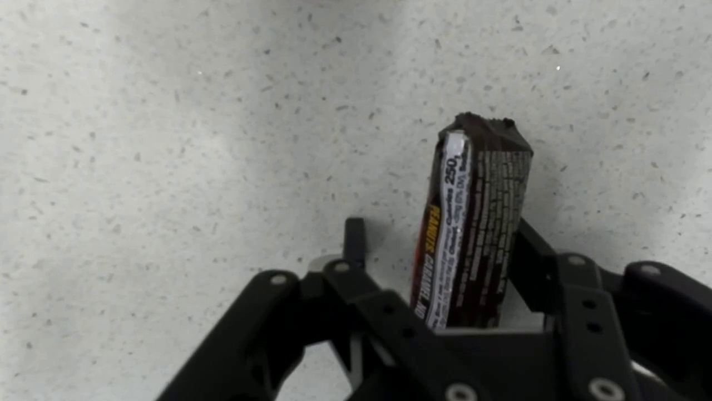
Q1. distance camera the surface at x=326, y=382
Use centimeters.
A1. 19.3 cm

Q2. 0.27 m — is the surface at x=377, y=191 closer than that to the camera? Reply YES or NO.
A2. YES

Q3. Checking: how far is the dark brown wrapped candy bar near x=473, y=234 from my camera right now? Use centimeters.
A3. 13.9 cm

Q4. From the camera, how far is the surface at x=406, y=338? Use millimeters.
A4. 83 mm

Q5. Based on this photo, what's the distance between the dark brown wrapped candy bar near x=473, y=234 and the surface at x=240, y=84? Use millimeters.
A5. 97 mm

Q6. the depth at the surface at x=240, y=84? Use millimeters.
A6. 145 mm

